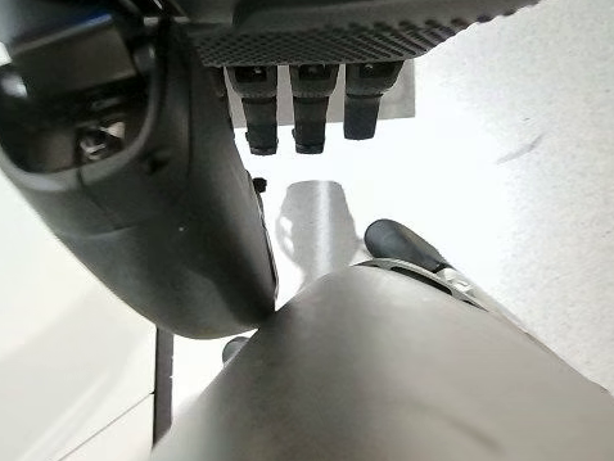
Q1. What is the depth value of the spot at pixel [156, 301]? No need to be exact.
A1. 7 centimetres

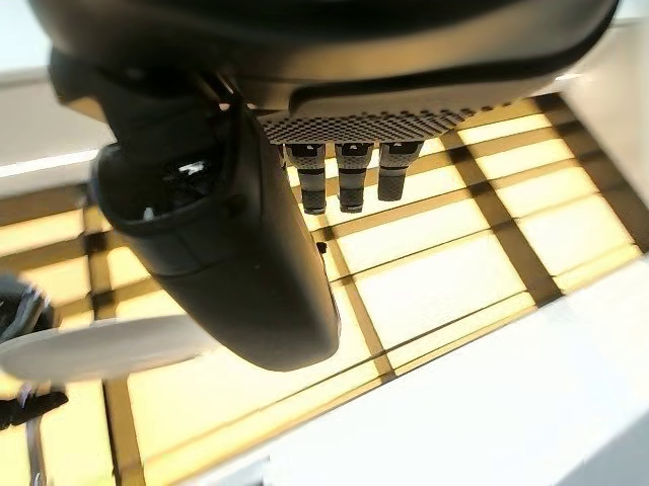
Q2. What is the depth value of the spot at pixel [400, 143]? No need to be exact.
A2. 12 centimetres

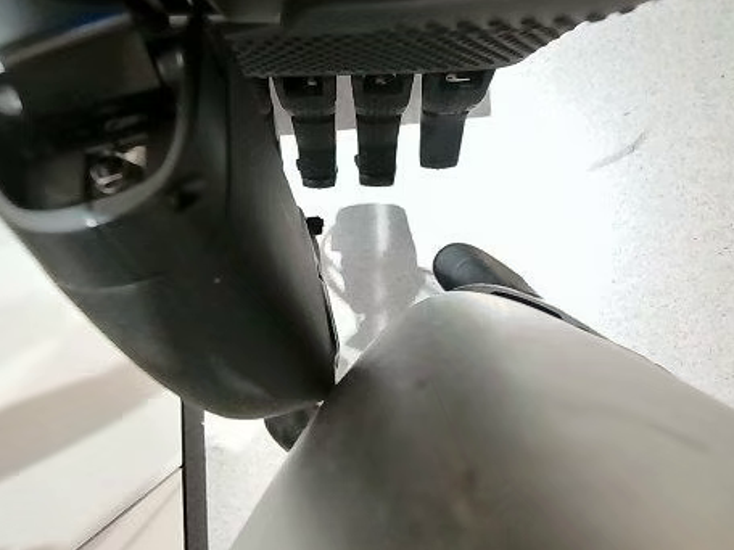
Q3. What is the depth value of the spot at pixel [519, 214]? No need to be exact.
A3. 64 centimetres

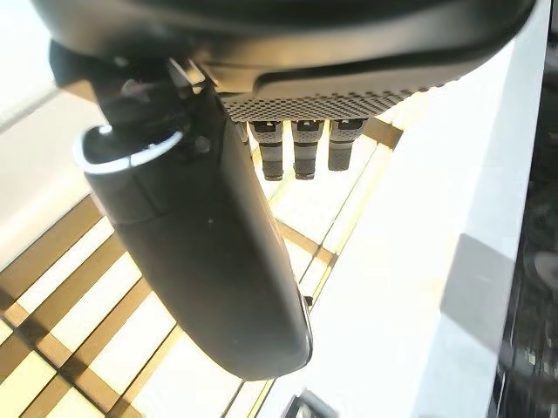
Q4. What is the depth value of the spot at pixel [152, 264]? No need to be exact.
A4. 6 centimetres

